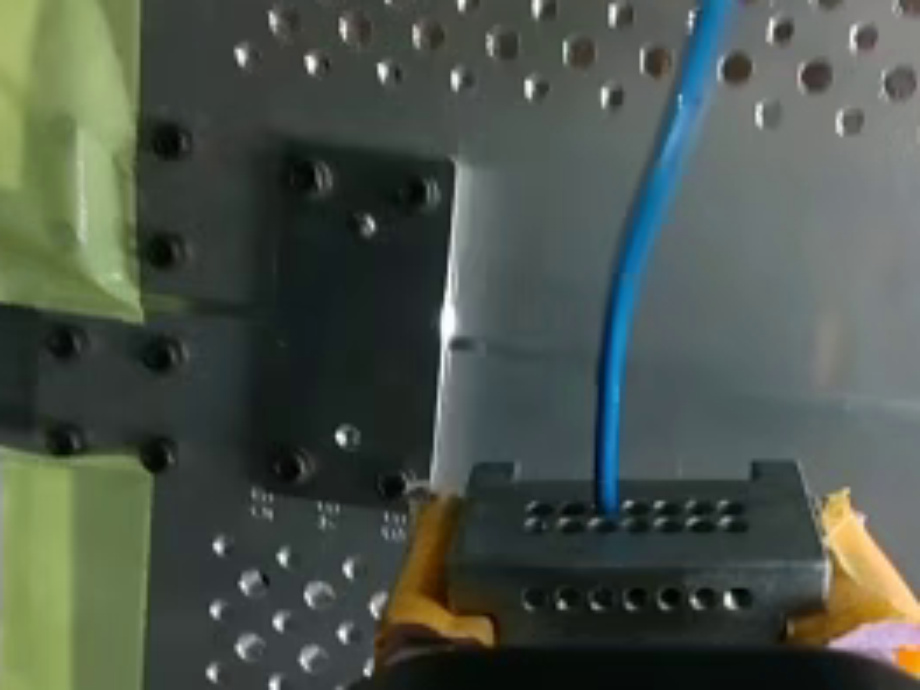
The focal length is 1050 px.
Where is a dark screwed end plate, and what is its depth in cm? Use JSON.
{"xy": [344, 320], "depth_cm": 28.8}
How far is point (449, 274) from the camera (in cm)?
28.1
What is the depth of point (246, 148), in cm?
28.8
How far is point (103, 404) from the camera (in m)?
0.308
